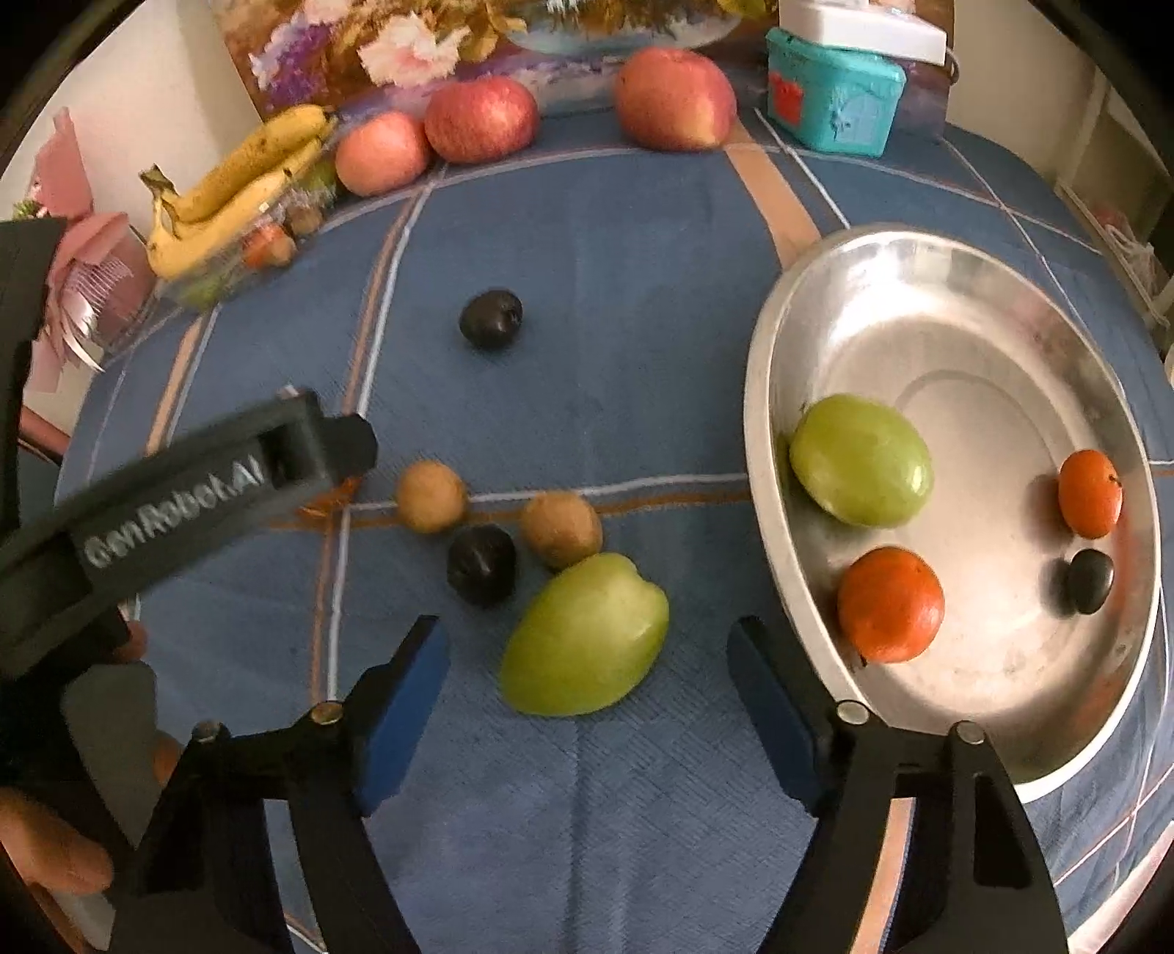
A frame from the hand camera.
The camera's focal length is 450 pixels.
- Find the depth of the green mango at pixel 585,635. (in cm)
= 11
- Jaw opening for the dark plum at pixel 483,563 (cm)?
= 2
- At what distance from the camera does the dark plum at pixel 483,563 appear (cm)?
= 13
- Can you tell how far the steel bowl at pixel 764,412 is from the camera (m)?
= 0.12
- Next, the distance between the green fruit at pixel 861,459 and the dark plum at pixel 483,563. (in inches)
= 5
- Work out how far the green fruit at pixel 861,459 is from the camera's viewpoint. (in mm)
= 110
